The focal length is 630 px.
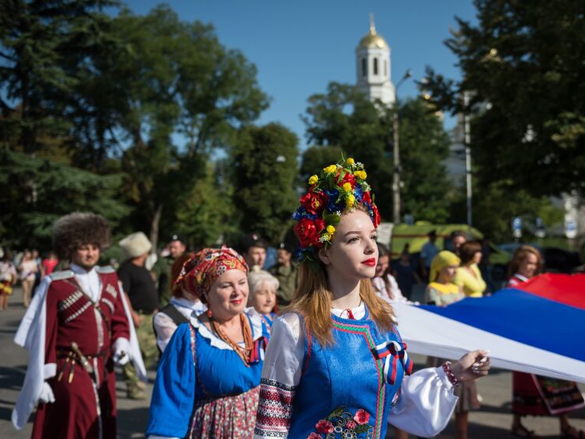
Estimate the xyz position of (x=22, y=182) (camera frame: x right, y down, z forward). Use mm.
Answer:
(-11845, -1634, 27679)

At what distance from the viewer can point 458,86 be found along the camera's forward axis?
1967cm

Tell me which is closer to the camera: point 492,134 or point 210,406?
point 210,406

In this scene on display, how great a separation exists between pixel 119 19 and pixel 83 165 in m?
8.06

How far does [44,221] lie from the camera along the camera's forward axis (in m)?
26.5

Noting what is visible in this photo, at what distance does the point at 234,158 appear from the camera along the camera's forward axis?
51.8 meters

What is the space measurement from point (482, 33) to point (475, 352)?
18136 millimetres

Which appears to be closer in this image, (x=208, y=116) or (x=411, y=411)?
(x=411, y=411)

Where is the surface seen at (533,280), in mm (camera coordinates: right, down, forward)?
(2125, 535, 5573)

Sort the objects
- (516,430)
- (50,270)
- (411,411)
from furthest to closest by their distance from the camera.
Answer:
1. (50,270)
2. (516,430)
3. (411,411)

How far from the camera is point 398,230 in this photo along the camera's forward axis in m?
26.0

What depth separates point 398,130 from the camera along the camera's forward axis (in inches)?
2080

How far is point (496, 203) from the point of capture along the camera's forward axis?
41.5 m

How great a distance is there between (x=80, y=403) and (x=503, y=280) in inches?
637

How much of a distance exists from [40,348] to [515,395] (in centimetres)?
443

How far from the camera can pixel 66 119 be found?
29303 millimetres

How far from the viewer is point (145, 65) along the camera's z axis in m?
34.1

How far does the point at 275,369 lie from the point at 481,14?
61.4ft

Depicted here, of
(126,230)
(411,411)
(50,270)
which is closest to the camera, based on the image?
(411,411)

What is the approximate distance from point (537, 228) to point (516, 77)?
19495 mm

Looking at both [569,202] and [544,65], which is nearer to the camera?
[544,65]

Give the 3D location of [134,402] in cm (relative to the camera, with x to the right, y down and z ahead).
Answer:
(-190, 220, 758)

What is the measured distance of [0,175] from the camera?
26.2 metres
